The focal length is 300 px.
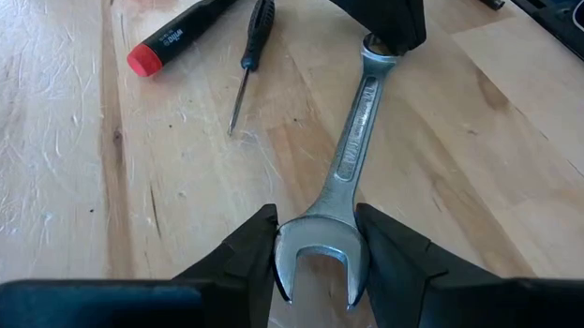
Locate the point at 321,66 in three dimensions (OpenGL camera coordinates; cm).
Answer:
(1.6, 5.1, -15.8)

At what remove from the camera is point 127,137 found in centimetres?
13.9

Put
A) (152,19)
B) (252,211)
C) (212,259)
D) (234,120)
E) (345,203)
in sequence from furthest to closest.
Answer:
(152,19)
(234,120)
(252,211)
(345,203)
(212,259)

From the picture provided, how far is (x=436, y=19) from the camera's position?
175mm

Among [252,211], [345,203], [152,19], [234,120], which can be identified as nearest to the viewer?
[345,203]

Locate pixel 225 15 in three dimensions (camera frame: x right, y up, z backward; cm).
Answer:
(-4.0, 8.8, -18.0)

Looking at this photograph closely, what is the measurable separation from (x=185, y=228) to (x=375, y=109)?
0.096 metres

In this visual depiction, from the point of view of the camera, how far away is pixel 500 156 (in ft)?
0.425

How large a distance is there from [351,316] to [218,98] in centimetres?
11.1

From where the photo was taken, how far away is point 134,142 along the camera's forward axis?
0.450 feet

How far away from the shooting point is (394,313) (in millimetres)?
76

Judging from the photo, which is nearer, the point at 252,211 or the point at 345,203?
the point at 345,203

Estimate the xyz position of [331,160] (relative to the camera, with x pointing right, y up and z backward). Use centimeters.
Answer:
(1.7, 0.1, -13.0)

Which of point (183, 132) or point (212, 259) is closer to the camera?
point (212, 259)

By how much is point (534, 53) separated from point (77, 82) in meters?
0.241

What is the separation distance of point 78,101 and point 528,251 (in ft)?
0.680

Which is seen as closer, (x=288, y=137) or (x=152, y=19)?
(x=288, y=137)

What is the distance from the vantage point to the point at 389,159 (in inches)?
5.12

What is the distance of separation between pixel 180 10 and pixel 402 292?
19.2 centimetres

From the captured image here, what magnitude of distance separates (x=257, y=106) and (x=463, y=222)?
0.101 metres

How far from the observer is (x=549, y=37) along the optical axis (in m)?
0.165

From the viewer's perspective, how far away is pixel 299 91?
0.150 m

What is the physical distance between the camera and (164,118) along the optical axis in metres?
0.144
